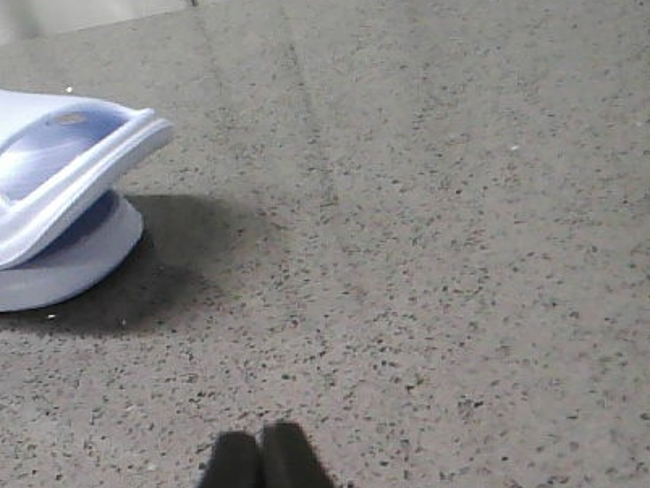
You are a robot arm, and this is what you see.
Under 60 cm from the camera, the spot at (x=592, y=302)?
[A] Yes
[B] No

[A]

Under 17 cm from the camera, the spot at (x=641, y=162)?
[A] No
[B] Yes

[A]

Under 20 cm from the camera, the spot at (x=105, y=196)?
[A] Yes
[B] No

[B]

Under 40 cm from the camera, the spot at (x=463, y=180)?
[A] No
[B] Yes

[B]

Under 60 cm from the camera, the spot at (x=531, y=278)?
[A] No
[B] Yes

[B]

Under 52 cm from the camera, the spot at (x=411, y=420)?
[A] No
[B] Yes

[B]

